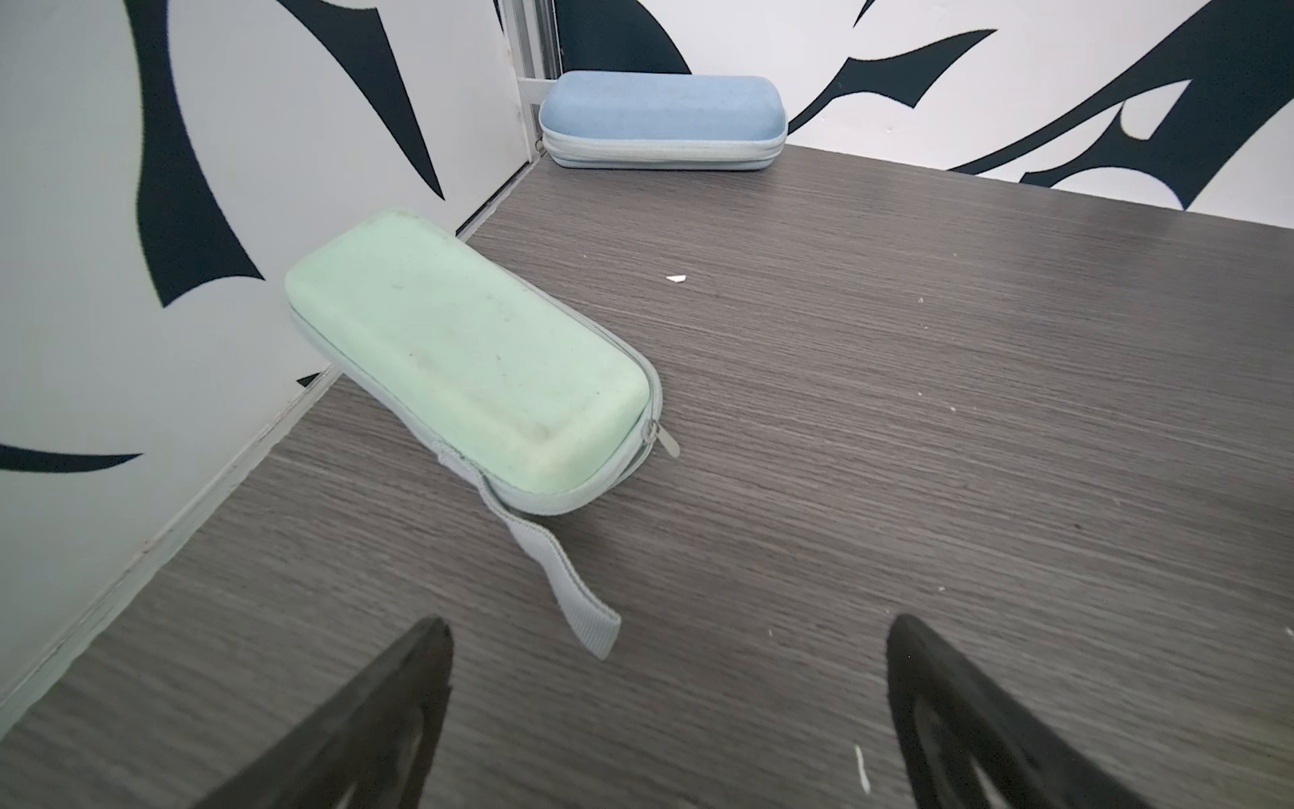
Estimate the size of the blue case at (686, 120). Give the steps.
Real size: about 17.7 cm
Opposite edges: (540, 118), (786, 123)
Size in the image = sqrt((786 - 540)^2 + (123 - 118)^2) = 246 px
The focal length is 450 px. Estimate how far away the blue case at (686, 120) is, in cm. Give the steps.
Distance from the camera = focal length * real size / size in the image = 450 * 17.7 / 246 = 32.4 cm
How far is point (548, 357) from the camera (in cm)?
16.7
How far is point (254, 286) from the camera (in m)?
0.237
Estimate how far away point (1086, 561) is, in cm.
17.2
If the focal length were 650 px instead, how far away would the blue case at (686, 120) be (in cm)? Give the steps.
Distance from the camera = focal length * real size / size in the image = 650 * 17.7 / 246 = 46.8 cm
